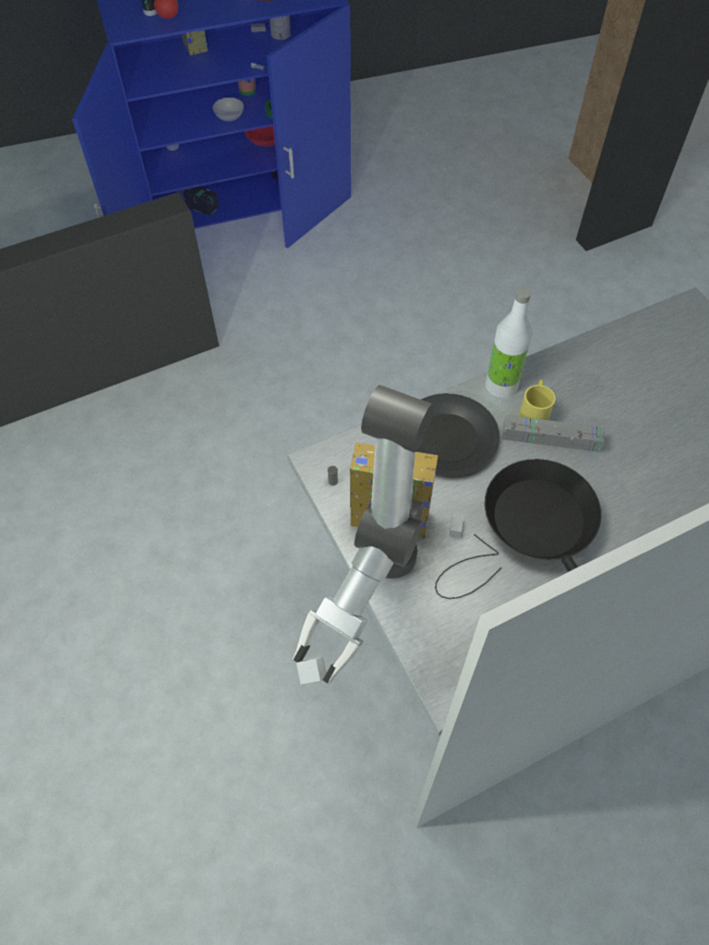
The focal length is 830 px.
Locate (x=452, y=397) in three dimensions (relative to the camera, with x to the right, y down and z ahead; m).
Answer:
(0.225, -0.172, 1.891)

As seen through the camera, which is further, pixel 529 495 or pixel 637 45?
pixel 637 45

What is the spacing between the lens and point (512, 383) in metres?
1.87

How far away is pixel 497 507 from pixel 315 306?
1.64 metres

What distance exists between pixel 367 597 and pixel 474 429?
657 mm

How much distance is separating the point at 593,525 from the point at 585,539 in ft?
0.12

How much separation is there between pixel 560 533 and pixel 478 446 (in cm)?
26.7

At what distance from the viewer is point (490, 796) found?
2.21 metres

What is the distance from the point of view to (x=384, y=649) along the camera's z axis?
2.43 meters

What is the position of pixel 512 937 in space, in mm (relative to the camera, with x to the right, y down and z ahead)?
(390, 1145, 2036)

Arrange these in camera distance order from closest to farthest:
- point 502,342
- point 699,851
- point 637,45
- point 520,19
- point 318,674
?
point 318,674 < point 502,342 < point 699,851 < point 637,45 < point 520,19

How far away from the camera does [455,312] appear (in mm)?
3138

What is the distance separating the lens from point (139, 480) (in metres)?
2.74

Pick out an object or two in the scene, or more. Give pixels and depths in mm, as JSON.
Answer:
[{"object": "block", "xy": [311, 670], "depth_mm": 1337}, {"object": "box", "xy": [553, 433], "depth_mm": 1805}]

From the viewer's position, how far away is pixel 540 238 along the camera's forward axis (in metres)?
3.35

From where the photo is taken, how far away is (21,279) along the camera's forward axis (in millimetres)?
2429

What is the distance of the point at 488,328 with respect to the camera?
3096mm

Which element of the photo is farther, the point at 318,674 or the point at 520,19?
the point at 520,19
